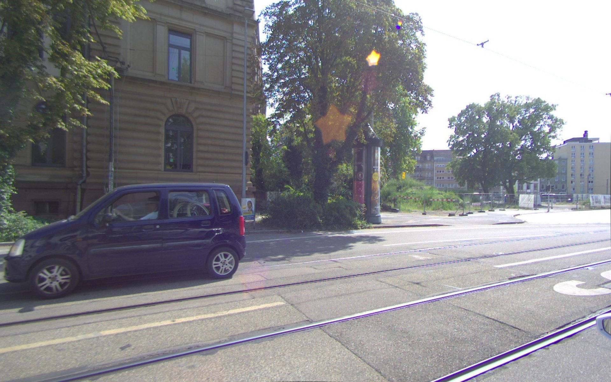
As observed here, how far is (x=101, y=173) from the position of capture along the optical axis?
15290 mm

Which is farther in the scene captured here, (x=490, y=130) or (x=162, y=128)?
(x=490, y=130)

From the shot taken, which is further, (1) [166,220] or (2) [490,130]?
(2) [490,130]

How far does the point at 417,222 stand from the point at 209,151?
12.2 m

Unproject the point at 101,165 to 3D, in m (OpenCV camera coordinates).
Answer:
(-10.11, -1.33, 15.32)

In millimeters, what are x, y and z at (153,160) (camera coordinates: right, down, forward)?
(-8105, -1663, 16499)

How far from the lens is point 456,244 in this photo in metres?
8.69

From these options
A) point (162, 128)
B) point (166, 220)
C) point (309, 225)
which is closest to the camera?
point (166, 220)

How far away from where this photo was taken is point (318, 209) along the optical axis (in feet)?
47.2

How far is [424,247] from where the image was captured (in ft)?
27.5

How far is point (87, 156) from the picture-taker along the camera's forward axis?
593 inches

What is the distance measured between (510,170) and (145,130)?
73177 millimetres

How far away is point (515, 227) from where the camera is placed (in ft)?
46.3

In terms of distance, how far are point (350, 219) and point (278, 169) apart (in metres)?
11.0

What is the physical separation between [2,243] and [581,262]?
46.5 ft

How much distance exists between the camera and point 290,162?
82.4 ft

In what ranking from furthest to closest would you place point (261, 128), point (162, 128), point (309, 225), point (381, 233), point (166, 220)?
point (261, 128) > point (162, 128) > point (309, 225) > point (381, 233) > point (166, 220)

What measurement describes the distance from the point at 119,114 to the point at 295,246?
1271 centimetres

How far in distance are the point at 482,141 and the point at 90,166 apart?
61.9m

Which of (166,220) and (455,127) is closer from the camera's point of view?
(166,220)

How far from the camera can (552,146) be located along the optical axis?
2370 inches

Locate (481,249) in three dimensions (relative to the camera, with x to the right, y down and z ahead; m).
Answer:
(4.53, 1.41, 8.18)

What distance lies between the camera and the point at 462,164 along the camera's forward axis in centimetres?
6172
